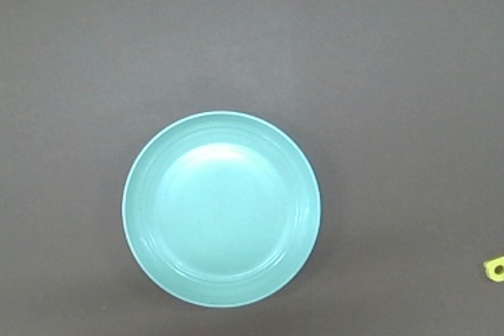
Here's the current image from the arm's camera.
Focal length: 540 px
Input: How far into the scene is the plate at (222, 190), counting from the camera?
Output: ~55.0cm.
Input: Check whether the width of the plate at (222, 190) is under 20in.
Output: Yes.
